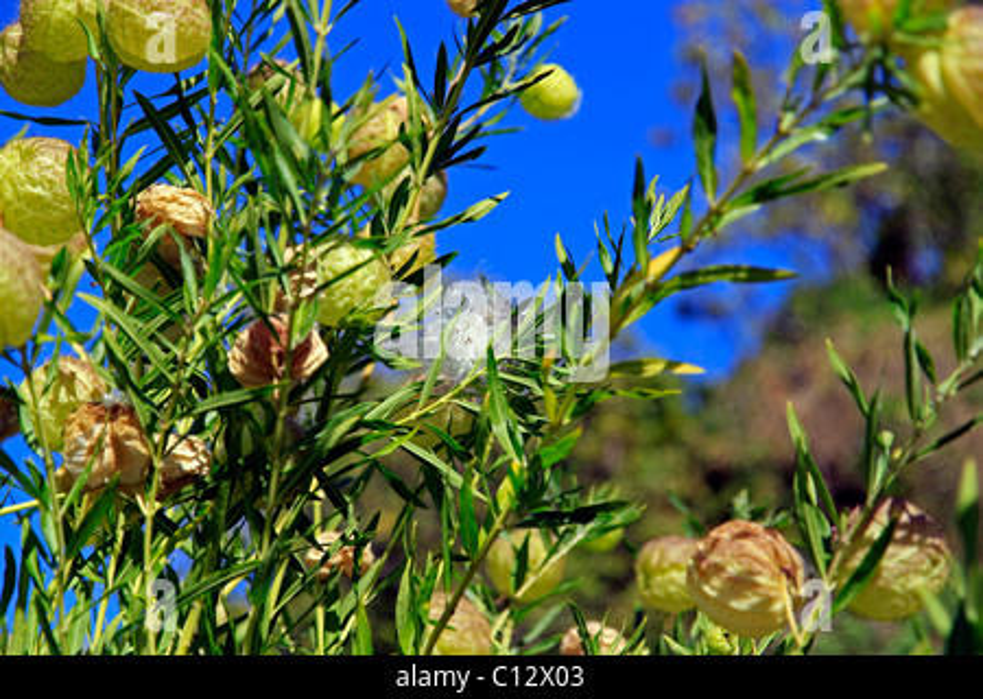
Q1. If I'm looking through this camera, how far away is the balloon seed pod located at x=745, y=577? In mm, please.
A1. It's 807mm away.

Q2. How much is the width of the balloon seed pod located at x=745, y=577? In mm, please.
A2. About 57mm across.

Q3. Would you mind estimating how wide the narrow green leaf located at x=706, y=136 is? In mm, please.
A3. Close to 10mm.

